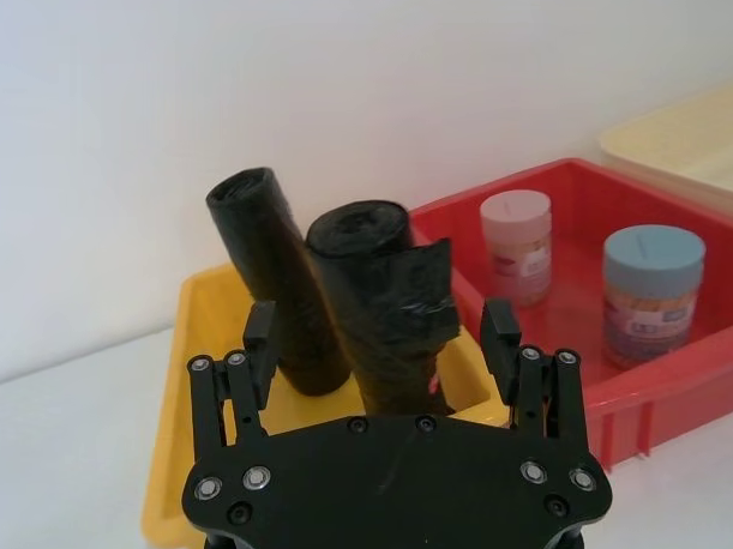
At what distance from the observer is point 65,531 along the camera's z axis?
1.051 ft

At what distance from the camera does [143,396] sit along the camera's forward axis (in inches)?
16.90

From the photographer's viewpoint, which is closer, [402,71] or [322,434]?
[322,434]

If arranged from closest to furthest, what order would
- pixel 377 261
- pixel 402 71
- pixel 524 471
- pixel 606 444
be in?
pixel 524 471
pixel 377 261
pixel 606 444
pixel 402 71

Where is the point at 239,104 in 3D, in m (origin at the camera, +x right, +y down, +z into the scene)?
(-0.107, -0.142, 0.395)

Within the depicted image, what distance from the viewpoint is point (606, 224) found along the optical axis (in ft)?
1.419

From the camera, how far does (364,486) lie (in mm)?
105

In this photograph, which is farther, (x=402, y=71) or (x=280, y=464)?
(x=402, y=71)

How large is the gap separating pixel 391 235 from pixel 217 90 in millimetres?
270

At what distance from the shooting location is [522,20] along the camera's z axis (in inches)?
16.70

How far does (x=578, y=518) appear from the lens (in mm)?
97

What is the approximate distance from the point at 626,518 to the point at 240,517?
0.233 m

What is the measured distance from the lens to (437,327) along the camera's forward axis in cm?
20.7

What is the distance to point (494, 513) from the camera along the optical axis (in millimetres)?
98

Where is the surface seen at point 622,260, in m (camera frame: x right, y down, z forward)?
(0.155, -0.008, 0.285)

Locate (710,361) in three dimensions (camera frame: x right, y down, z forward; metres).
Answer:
(0.170, 0.043, 0.231)

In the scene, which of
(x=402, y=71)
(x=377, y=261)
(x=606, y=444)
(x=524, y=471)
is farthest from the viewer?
(x=402, y=71)

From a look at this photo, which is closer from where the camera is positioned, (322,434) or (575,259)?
(322,434)

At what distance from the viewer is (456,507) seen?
0.327ft

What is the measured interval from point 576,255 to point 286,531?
427mm

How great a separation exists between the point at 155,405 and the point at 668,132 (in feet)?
1.951

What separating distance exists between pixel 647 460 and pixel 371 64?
351 mm

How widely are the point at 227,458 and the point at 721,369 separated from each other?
239 mm
